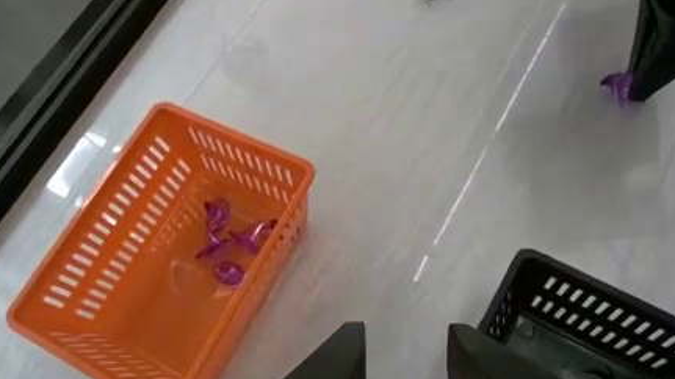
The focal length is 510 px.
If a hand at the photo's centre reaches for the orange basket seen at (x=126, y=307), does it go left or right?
left

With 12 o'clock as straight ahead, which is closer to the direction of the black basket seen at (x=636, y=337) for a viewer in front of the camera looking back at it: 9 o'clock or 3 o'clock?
9 o'clock

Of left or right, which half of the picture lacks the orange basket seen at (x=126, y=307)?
right

